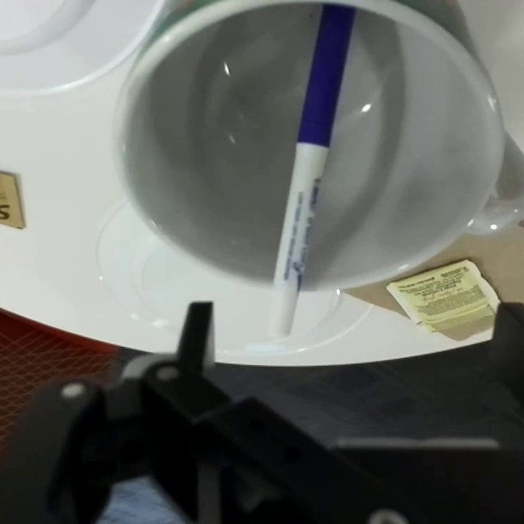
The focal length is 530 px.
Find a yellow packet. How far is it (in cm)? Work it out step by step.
Position in the image: (446, 298)
Opposite edges: (405, 311), (490, 284)
Size in the image = √((490 - 405)² + (311 - 284)²) = 89 px
Physical size ≈ 5.6 cm
Distance = focal length · physical size / size in the image = 530 · 5.6 / 89 = 33.3 cm
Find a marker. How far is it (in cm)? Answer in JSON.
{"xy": [315, 156], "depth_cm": 18.8}
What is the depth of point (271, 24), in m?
0.213
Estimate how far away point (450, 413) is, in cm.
193.0
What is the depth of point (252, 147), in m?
0.241
